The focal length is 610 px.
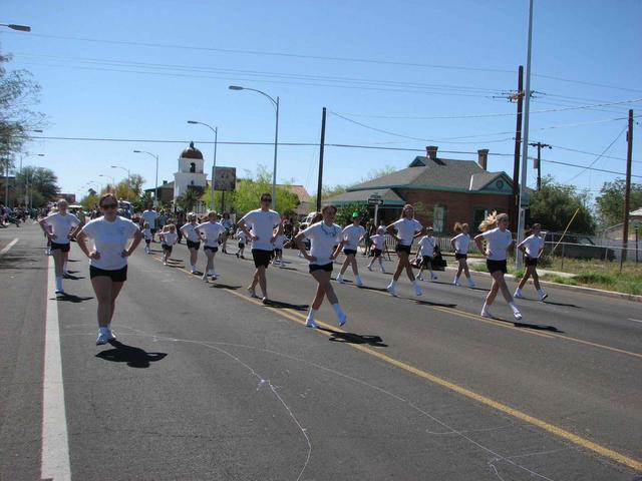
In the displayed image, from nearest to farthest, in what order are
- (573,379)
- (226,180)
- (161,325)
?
(573,379) < (161,325) < (226,180)

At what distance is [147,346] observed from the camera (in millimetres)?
7480

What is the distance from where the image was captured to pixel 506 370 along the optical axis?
270 inches

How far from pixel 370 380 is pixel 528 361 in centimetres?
231

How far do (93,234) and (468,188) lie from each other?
4082cm

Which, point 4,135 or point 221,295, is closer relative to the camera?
point 221,295

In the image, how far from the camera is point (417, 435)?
15.5ft

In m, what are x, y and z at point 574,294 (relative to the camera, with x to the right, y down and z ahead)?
(7.33, 1.55, 17.77)

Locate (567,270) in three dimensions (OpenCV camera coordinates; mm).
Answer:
(9804, 1178, 24453)

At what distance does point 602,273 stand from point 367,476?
21518mm

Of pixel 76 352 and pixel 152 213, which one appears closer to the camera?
pixel 76 352

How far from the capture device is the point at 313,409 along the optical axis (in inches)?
207

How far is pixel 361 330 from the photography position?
29.5ft

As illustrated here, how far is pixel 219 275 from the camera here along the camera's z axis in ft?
54.8

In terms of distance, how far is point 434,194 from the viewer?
45406mm

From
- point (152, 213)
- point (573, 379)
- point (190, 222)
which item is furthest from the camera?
point (152, 213)

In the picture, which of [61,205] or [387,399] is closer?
[387,399]

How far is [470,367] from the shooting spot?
22.8 ft

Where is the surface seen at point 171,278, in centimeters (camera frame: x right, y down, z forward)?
(-380, 95, 1558)

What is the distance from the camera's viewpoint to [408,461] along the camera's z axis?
13.9 ft

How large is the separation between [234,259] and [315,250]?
52.0 ft

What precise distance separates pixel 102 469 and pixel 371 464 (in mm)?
1761

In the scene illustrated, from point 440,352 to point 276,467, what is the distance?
403 centimetres
